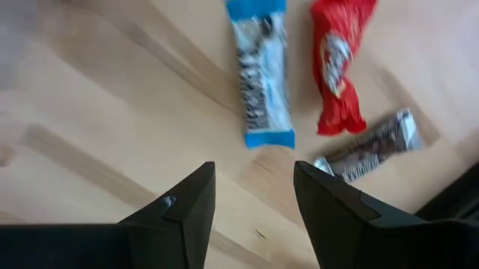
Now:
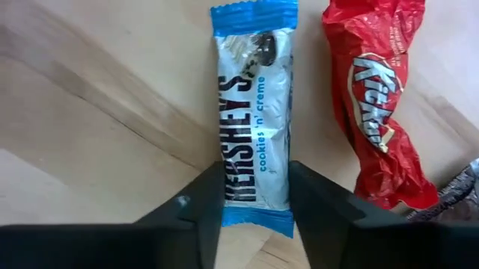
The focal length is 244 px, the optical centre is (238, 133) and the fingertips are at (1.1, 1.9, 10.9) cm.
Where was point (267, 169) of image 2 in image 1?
[274, 106]
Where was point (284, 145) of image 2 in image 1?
[283, 91]
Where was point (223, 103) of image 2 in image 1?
[241, 66]
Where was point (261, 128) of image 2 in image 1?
[268, 81]
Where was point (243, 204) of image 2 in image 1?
[261, 130]
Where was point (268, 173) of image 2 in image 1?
[275, 108]
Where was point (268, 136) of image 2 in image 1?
[273, 85]
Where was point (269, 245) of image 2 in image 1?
[259, 158]
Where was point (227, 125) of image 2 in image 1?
[245, 80]
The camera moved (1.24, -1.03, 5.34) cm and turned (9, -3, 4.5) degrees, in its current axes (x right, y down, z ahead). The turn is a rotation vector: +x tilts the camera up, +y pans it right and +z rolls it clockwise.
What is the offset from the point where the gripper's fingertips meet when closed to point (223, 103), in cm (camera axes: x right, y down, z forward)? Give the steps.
Match in image 1: (241, 66)
Lens distortion: small
With the camera's turn undone = (241, 66) rotated by (-9, 3, -4.5) degrees = (250, 105)
Shift in x = 250 - 223 = 27 px
Pixels from centre = 250 - 238 = 12 px
Depth = (focal length * move right - pixels from centre * move ahead) / shift = (244 * 1.24 - 12 * 5.34) / 27 = (302.56 - 64.08) / 27 = 238.48 / 27 = 8.8 cm
Right of the camera = (x - centre x) * depth / focal length = (223 - 238) * 8.8 / 244 = -0.5 cm
Down from the camera = (y - centre y) * depth / focal length = (103 - 133) * 8.8 / 244 = -1.1 cm
From the fingertips = (right, down, depth) - fingertips = (-0.5, -1.1, 8.8) - (1.1, 1.9, 10.9) = (-1.6, -3.0, -2.1) cm
Between the fingers? no
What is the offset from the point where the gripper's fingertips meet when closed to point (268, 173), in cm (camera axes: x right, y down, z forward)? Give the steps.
Match in image 1: (275, 108)
Lens distortion: small
With the camera's turn undone = (275, 108) rotated by (-9, 3, -4.5) degrees = (287, 143)
Shift in y = 143 - 173 = -30 px
Pixels from centre = 143 - 133 = 10 px
Depth = (focal length * move down - pixels from centre * move ahead) / shift = (244 * (-1.03) - 10 * 5.34) / (-30) = (-251.32 - 53.4) / (-30) = -304.72 / (-30) = 10.2 cm
Right of the camera = (x - centre x) * depth / focal length = (268 - 238) * 10.2 / 244 = 1.3 cm
Down from the camera = (y - centre y) * depth / focal length = (173 - 133) * 10.2 / 244 = 1.7 cm
From the fingertips = (right, down, depth) - fingertips = (1.3, 1.7, 10.2) - (1.1, 1.9, 10.9) = (0.2, -0.2, -0.7) cm
Between the fingers? yes
